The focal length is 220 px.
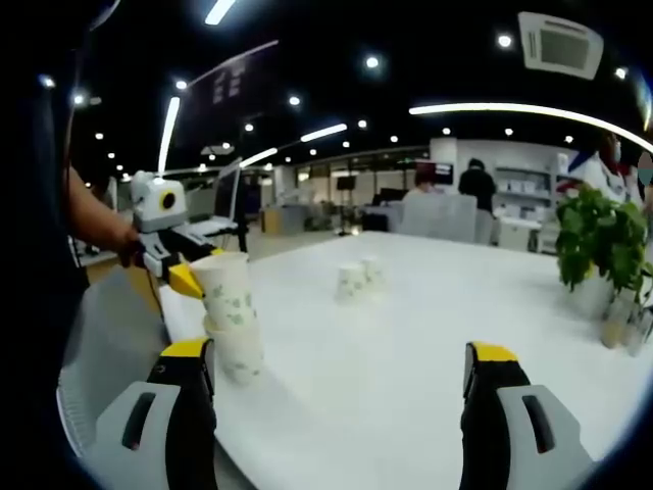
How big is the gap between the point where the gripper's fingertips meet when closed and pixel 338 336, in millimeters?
240

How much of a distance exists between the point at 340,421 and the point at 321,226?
18.941ft

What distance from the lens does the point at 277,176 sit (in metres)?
5.62

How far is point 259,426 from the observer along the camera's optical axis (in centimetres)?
16.6

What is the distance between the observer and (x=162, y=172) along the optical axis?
15.032ft

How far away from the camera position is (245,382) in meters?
0.23

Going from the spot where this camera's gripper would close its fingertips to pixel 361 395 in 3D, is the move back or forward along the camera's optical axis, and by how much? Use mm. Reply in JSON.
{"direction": "forward", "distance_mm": 92}

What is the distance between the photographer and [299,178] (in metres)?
5.71

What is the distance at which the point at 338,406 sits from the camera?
203 mm

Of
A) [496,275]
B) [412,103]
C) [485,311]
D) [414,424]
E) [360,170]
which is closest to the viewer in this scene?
[414,424]

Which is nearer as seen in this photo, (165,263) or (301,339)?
(165,263)

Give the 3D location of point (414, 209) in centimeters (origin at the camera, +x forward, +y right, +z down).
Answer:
(121.9, 46.4, -22.9)

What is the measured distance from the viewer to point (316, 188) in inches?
224.96

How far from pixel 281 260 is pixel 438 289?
553mm

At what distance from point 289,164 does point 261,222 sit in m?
1.75

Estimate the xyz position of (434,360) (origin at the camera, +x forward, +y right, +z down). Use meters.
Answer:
(0.265, 0.143, 0.166)

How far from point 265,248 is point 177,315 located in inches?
155.16

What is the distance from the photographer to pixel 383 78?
2479 mm

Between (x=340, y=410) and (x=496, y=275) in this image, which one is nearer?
(x=340, y=410)

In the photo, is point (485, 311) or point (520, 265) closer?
point (485, 311)

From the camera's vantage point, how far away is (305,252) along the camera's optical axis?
918 millimetres

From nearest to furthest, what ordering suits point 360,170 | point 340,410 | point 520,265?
point 340,410
point 520,265
point 360,170

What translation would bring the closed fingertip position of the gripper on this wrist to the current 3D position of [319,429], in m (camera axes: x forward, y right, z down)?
(0.043, -0.029, 0.138)

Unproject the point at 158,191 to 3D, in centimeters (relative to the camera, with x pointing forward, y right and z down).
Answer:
(19.7, -22.5, -7.2)

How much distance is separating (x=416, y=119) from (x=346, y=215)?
122.01 inches

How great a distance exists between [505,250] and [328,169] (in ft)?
17.50

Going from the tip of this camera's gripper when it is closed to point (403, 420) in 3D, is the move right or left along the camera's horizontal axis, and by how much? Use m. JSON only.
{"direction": "right", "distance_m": 0.062}
